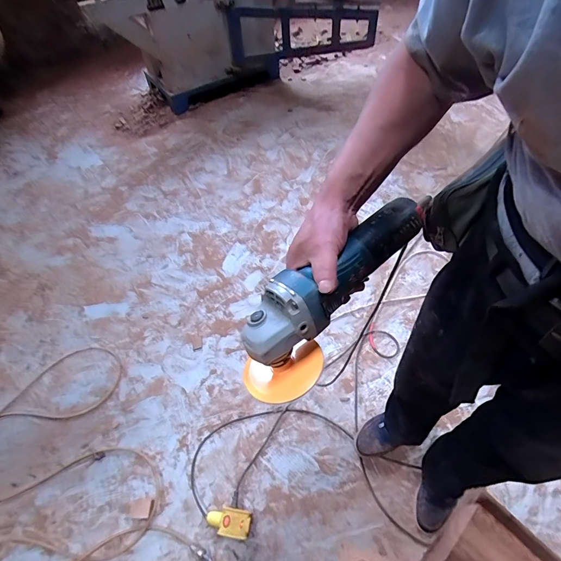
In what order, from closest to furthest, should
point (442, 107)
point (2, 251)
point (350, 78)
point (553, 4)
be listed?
point (553, 4)
point (442, 107)
point (2, 251)
point (350, 78)

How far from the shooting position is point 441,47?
1.007ft

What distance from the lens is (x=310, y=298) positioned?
0.340 meters

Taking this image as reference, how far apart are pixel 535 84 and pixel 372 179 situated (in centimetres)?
20.6

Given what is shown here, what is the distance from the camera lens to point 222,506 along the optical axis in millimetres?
970

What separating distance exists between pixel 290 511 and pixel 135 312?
0.911 meters

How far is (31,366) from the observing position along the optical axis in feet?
4.061

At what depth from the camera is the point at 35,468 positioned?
104.2cm

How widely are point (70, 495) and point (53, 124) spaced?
6.860ft

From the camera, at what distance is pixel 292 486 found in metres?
1.000

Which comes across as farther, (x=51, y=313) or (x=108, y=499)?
(x=51, y=313)

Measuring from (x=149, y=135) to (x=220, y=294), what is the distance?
4.161 feet

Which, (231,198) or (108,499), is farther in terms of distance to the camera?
(231,198)

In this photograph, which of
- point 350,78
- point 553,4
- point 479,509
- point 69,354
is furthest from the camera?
point 350,78

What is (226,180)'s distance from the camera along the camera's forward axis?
1809 mm

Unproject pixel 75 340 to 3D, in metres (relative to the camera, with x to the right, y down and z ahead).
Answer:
(-0.799, 0.234, 1.298)

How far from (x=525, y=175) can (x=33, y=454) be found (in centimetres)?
141.8

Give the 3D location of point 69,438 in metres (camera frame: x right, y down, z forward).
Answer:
(-0.688, 0.518, 1.090)

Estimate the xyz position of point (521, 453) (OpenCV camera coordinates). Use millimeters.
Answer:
(423, 304, 585)

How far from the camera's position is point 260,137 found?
6.696ft

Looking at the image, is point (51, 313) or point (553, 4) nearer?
point (553, 4)

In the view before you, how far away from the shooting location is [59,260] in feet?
4.997

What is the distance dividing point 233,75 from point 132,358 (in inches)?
78.79
